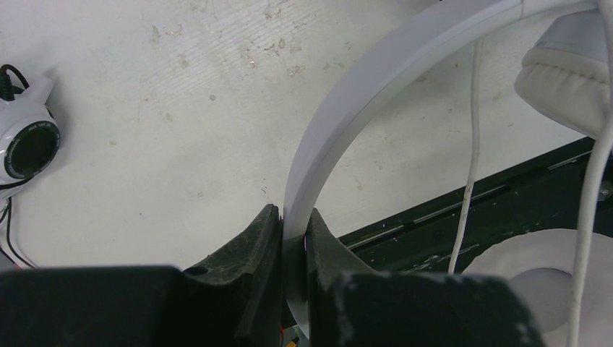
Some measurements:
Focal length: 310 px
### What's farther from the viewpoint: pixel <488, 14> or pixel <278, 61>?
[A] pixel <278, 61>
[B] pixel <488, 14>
A

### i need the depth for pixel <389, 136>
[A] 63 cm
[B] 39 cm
B

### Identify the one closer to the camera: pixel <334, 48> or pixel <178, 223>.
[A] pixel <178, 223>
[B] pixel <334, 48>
B

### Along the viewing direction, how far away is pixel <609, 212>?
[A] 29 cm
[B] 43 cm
B

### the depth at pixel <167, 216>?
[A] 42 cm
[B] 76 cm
A

